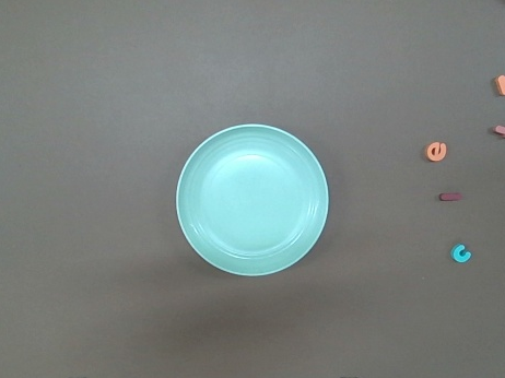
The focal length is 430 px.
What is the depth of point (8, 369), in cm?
60.6
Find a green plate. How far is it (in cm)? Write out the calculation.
Position in the image: (251, 200)
Opposite edges: (176, 199), (328, 199)
Apparent size = 328 − 176 = 152 px
Physical size ≈ 19.7 cm
Distance from the camera = focal length × physical size ÷ apparent size = 430 × 19.7 ÷ 152 = 55.7 cm
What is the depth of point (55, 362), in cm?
60.6
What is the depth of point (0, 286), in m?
0.585
